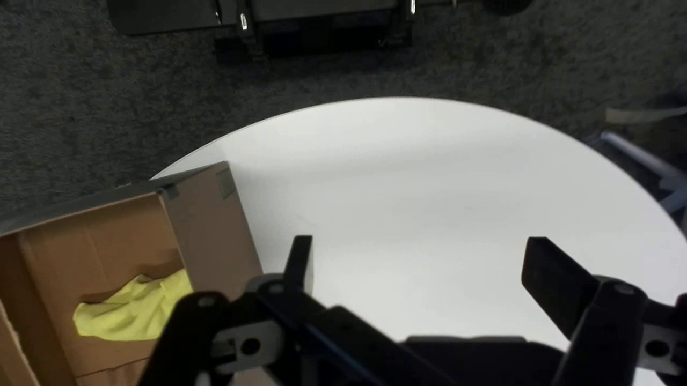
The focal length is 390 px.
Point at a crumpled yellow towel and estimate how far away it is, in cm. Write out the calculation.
Position in the image: (137, 313)
Endpoints: (124, 285), (150, 340)
Size in the image = sqrt((150 - 124)**2 + (340 - 285)**2) = 61 px
Physical size ~ 9.7 cm
Depth = focal length * physical size / size in the image = 390 * 9.7 / 61 = 62.0 cm
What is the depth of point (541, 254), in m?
0.147
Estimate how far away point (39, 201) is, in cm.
157.1
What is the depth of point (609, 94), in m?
1.403
